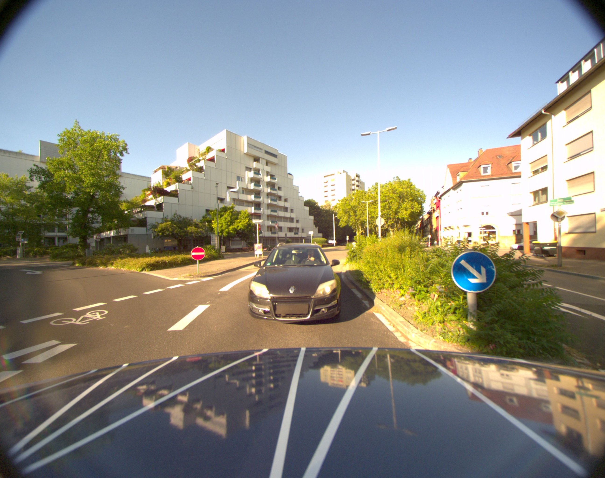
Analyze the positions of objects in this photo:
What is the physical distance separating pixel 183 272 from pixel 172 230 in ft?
77.4

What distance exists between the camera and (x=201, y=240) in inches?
1499

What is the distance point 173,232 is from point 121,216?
338 inches

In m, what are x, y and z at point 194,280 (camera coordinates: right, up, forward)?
(-4.53, -1.60, 8.78)

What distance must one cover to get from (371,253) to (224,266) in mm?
10648

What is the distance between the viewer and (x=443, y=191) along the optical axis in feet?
164

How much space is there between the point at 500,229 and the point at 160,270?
152ft

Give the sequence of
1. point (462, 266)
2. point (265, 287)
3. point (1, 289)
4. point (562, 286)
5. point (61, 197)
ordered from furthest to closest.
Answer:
1. point (61, 197)
2. point (1, 289)
3. point (562, 286)
4. point (265, 287)
5. point (462, 266)

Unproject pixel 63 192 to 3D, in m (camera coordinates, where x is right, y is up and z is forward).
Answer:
(-27.59, 5.55, 24.39)

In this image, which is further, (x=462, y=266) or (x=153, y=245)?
(x=153, y=245)

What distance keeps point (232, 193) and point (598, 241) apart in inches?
1889

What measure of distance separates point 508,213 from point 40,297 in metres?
50.5

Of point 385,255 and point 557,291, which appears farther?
point 557,291

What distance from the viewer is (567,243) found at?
16.2 m

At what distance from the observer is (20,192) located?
40357mm

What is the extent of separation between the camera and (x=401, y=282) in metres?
5.27

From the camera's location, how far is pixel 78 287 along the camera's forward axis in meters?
8.50

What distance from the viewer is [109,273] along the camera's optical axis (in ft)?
39.5

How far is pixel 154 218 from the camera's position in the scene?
115ft

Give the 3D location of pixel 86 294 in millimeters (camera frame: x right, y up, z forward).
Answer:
(-7390, -1801, 7214)

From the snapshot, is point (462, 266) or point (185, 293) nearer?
point (462, 266)

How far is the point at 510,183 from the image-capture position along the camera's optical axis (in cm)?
3429

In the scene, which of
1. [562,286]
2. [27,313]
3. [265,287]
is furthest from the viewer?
[562,286]
